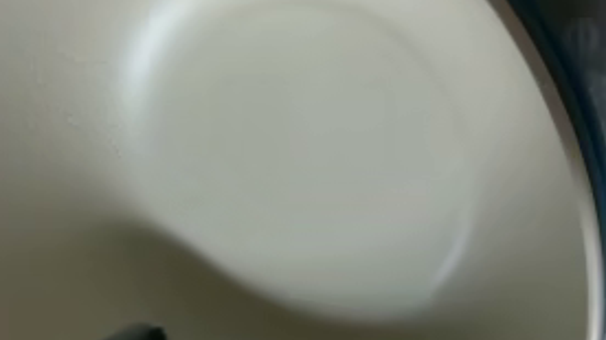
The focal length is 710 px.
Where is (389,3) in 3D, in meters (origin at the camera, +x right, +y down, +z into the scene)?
(0.023, -0.043, 0.181)

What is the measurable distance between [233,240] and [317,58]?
0.06 meters

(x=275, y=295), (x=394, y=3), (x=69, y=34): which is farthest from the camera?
(x=275, y=295)

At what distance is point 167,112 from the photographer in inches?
8.76

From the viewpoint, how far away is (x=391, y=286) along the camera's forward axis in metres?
0.21

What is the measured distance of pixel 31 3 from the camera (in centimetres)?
19.0

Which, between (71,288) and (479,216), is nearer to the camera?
(479,216)

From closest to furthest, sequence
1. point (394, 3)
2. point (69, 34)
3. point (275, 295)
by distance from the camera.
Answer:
point (394, 3), point (69, 34), point (275, 295)

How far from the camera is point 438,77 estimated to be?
183mm

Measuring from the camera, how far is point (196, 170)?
0.23 metres

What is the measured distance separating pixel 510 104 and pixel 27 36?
12.5 centimetres

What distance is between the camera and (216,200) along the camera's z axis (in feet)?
0.74

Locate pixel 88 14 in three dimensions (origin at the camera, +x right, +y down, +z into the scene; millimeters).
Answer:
(-56, -42, 200)

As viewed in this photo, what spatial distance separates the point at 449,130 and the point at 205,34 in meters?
0.08

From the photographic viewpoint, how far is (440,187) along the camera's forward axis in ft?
0.63

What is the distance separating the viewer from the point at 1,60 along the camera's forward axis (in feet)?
0.64

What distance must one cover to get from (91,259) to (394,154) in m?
0.09

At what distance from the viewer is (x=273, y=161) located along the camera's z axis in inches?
8.42

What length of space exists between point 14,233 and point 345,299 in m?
0.09

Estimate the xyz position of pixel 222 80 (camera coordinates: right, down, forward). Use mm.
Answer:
(-22, -26, 213)

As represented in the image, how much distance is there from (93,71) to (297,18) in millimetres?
60
